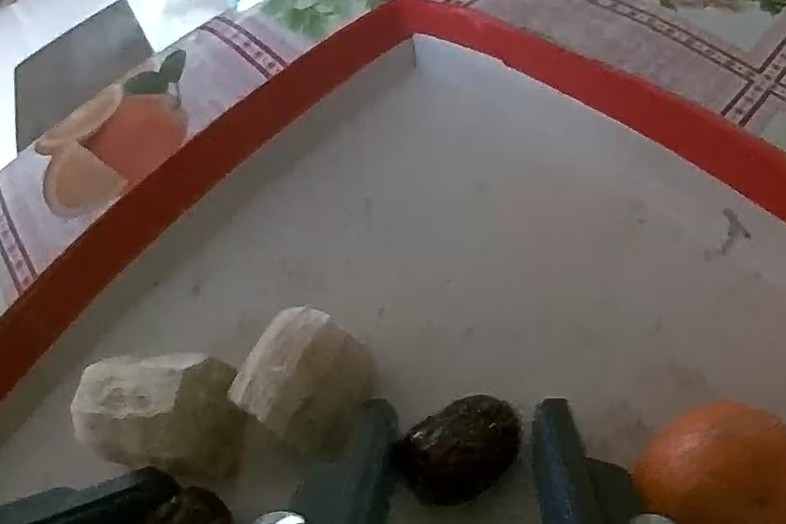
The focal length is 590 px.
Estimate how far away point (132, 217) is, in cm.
14.7
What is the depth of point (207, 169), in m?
0.160
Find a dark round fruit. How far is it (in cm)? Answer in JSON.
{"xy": [454, 454], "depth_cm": 11.1}
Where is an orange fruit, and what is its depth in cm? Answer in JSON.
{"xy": [728, 471], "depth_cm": 8.9}
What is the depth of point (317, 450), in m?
0.118
